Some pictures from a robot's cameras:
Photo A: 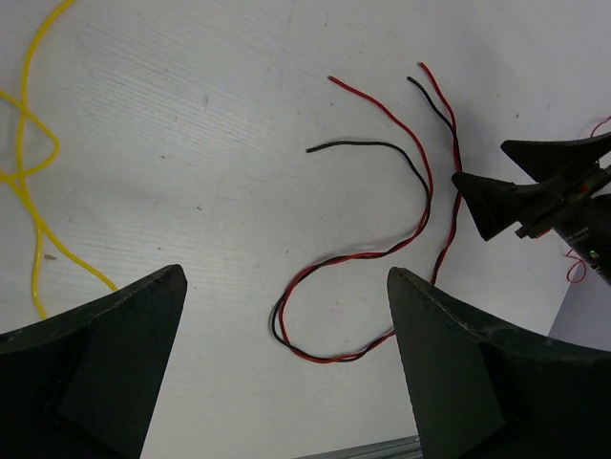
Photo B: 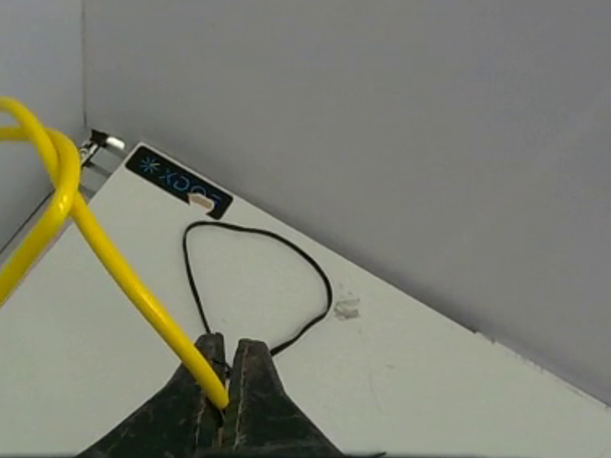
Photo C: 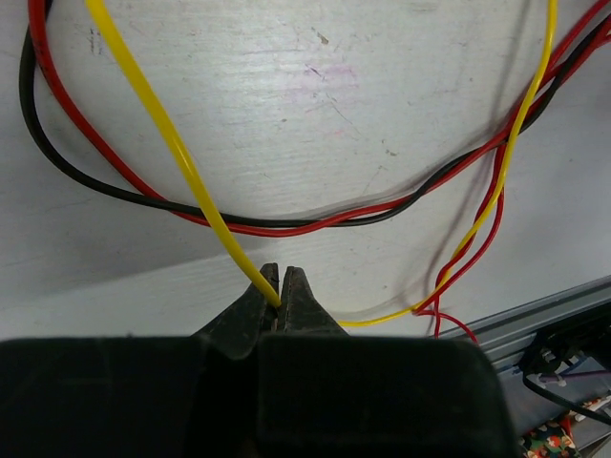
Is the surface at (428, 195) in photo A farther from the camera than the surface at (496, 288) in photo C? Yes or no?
yes
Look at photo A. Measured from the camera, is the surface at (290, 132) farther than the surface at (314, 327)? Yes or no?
no
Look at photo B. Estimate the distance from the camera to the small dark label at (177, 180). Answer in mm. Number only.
649
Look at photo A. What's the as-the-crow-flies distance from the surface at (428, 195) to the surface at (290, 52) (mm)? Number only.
230
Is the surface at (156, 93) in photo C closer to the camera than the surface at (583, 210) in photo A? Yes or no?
yes
